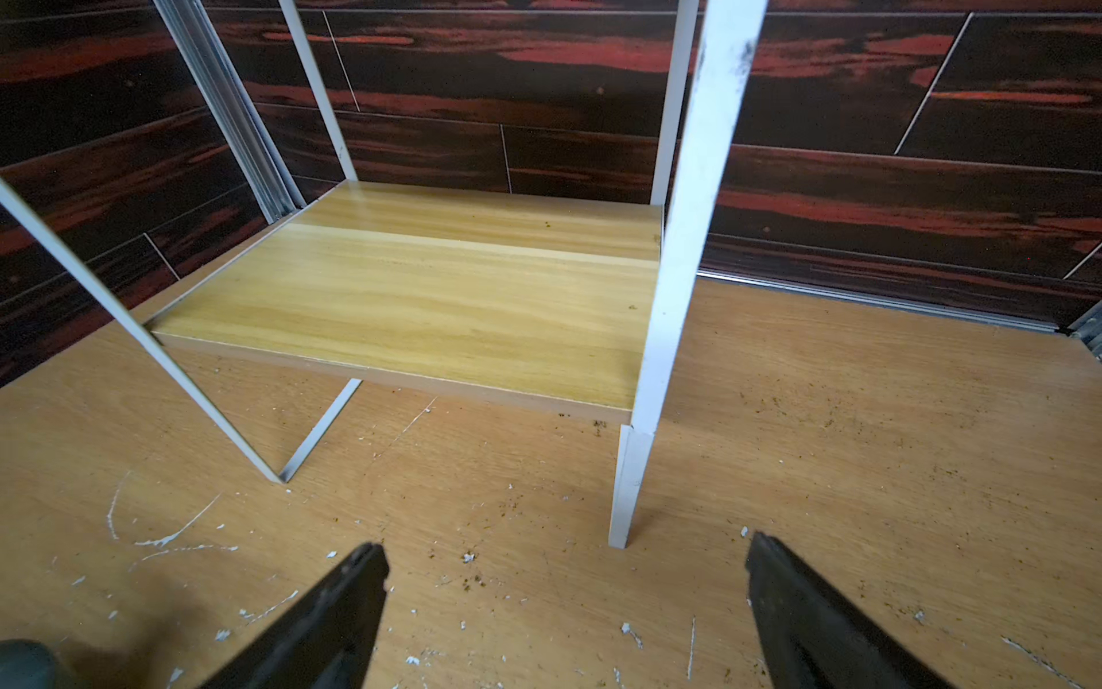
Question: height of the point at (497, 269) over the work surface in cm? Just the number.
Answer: 16.2

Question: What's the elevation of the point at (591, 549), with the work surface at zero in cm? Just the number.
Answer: 0.0

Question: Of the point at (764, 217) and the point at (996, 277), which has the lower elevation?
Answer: point at (996, 277)

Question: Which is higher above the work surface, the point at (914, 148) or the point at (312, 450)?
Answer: point at (914, 148)

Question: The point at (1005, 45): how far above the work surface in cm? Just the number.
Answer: 24.1

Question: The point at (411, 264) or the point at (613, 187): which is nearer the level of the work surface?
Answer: point at (613, 187)

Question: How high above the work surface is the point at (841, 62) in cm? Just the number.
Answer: 22.6

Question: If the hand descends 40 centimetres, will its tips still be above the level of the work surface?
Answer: No

